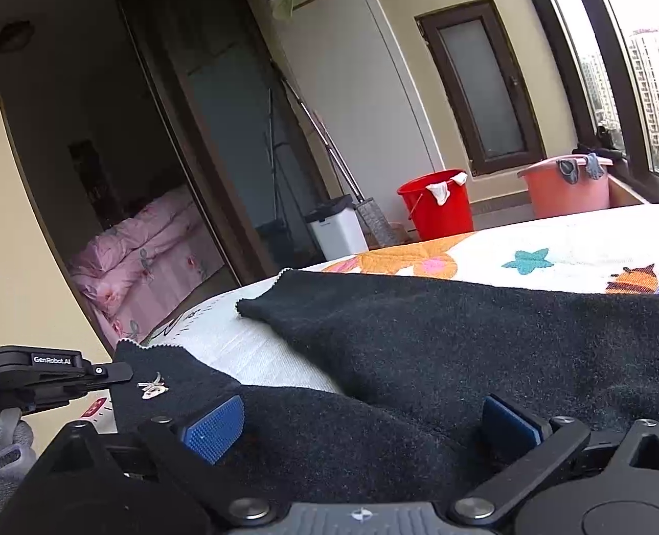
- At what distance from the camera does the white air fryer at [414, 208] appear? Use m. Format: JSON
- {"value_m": null}
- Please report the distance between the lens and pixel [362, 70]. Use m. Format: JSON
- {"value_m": 1.90}
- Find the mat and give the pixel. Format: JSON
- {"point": [587, 245]}
